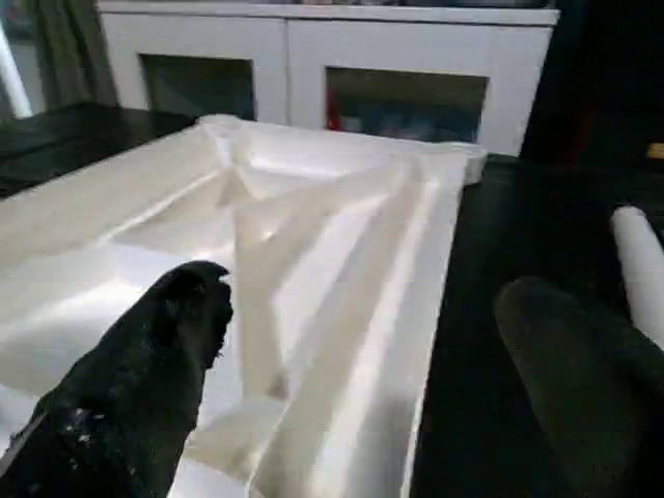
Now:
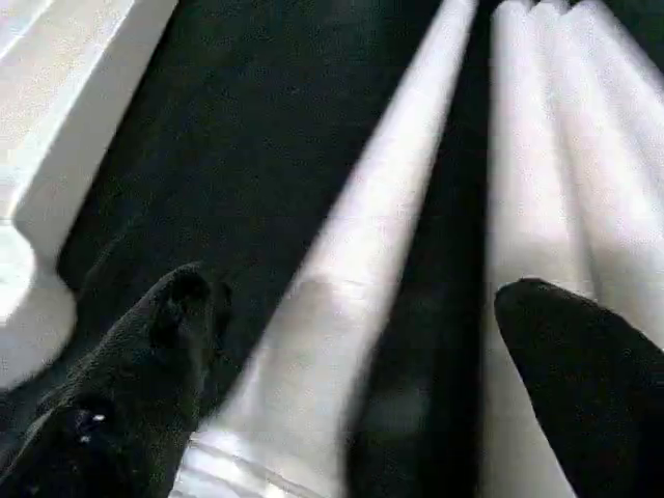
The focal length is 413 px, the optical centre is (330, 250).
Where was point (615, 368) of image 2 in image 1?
on the gripper
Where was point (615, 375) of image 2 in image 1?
on the gripper
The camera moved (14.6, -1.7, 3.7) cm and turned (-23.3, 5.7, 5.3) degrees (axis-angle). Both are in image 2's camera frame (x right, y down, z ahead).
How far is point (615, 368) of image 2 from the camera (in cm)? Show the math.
Match in image 1: it moves with the camera, so can't triangulate
Estimated depth: about 6.2 cm
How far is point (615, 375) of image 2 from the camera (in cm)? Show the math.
Match in image 1: it moves with the camera, so can't triangulate
Estimated depth: about 6.2 cm
